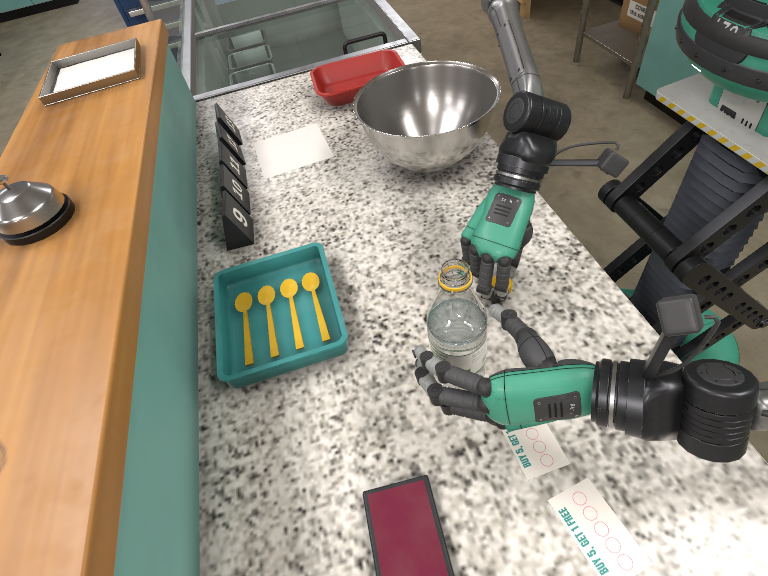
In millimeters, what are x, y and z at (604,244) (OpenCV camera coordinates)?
(901, -178, 1866)

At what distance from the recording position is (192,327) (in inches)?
26.72

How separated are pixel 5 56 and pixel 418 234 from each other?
574.2cm

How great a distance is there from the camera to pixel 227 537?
501mm

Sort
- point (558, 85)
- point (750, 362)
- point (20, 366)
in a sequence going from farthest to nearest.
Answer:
point (558, 85) → point (750, 362) → point (20, 366)

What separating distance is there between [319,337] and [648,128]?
2.362 metres

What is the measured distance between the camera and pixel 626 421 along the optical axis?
371 millimetres

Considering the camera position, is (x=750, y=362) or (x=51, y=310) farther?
(x=750, y=362)

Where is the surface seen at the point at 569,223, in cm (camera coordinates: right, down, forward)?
(80.0, -27.8, 196.9)

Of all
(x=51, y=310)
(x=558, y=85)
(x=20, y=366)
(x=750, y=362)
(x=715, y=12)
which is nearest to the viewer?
(x=20, y=366)

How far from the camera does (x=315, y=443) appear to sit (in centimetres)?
55.5

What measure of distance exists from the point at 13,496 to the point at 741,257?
2.159m

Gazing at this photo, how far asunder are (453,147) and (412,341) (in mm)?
344

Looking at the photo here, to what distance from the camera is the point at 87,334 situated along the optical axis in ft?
1.457

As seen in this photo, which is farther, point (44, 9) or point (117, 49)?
point (44, 9)

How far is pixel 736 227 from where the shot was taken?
2.535 ft

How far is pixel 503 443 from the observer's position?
52.3 centimetres

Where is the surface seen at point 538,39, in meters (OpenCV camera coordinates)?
(1.052, -1.691, 3.107)

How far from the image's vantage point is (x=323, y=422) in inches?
22.50

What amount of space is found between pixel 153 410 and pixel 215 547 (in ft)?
0.537

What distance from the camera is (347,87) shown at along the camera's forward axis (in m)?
1.126

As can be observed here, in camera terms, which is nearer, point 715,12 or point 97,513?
point 97,513

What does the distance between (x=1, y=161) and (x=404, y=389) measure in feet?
2.308
